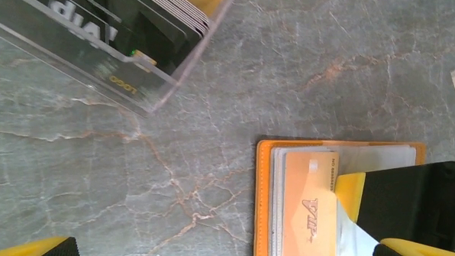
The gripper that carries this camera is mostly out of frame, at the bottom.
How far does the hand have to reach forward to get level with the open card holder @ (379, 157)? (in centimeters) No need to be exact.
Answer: 15 centimeters
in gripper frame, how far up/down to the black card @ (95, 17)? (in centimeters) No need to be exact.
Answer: Up 6 centimeters
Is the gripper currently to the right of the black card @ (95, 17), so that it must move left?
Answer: Yep
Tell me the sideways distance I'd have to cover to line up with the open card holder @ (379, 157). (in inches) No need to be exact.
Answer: Right 5 inches
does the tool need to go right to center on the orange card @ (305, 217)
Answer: Yep
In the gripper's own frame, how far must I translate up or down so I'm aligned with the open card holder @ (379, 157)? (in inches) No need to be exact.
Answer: Down 2 inches
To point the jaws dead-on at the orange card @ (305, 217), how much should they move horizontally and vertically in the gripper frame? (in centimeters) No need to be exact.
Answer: Right 6 centimeters, then down 7 centimeters
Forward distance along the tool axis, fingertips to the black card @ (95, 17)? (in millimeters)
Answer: 78 millimeters
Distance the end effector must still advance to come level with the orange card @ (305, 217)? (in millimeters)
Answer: 105 millimeters
